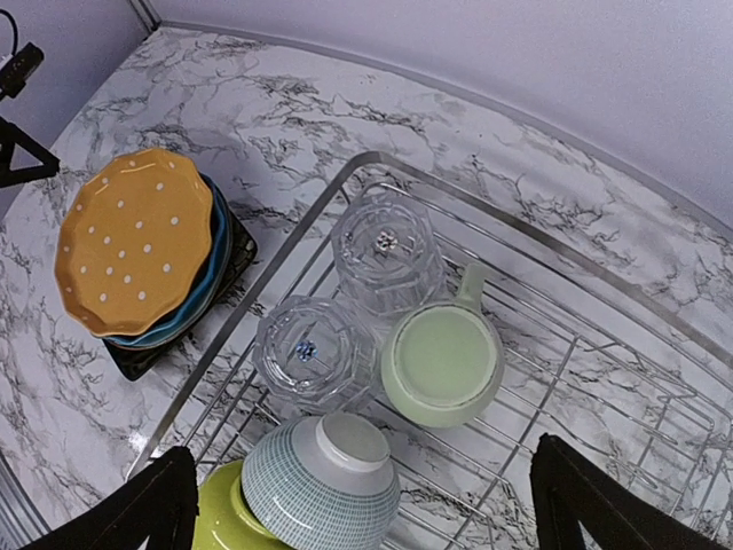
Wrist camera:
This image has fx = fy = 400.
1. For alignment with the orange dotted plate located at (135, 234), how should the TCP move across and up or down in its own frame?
left 22.2 centimeters, down 3.4 centimeters
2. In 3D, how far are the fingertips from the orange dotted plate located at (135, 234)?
roughly 34.9 centimeters
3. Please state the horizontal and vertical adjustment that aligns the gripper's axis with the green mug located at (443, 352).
right 4.2 centimeters, down 3.7 centimeters
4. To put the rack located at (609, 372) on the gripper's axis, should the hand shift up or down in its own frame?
down
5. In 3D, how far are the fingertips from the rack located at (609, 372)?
roughly 29.9 centimeters
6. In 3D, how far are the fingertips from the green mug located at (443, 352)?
roughly 11.2 centimeters
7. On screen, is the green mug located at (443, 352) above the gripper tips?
yes
